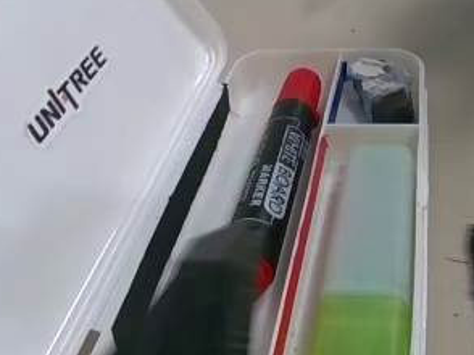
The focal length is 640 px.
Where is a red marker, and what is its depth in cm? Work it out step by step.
Location: (271, 184)
Endpoints: (250, 171), (298, 185)
Span in pixels = sqrt((298 - 250)^2 + (185 - 171)^2) = 50 px
Physical span: about 1.7 cm
Distance = focal length * physical span / span in pixels = 640 * 1.7 / 50 = 21.8 cm
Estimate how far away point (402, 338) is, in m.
0.165
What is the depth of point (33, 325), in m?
0.163
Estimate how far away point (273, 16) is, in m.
0.342
